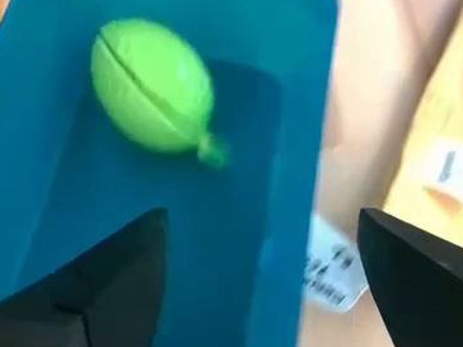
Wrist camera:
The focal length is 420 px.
If the teal tupperware seen at (22, 182) slid into the light green fruit seen at (153, 85), which way would the light green fruit seen at (153, 85) get knocked from the camera's view, left or right?
right
To hold on to the light green fruit seen at (153, 85) with a single half-width crop, which side should I cut away, left or right?
right
